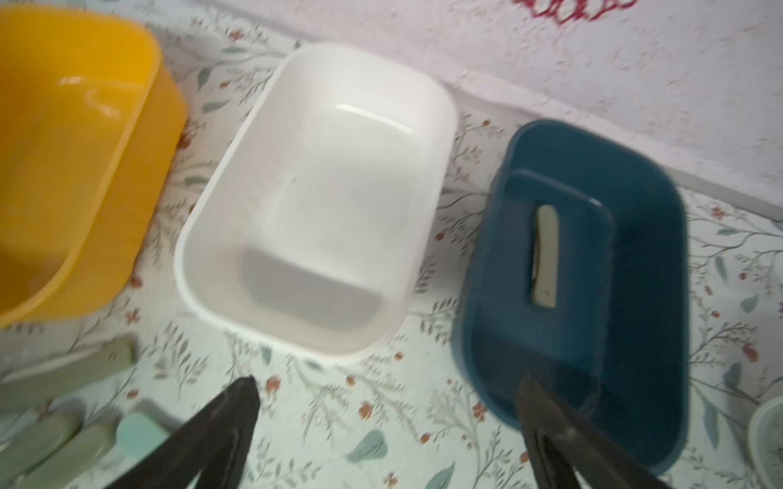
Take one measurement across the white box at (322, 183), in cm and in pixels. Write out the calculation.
Actual size ≈ 24.8 cm
Edge pixels: (269, 345), (366, 52)
Size in pixels = √((366 − 269)² + (345 − 52)²) = 309 px
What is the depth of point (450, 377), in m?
0.240
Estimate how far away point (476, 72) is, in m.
0.349
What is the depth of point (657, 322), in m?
0.224
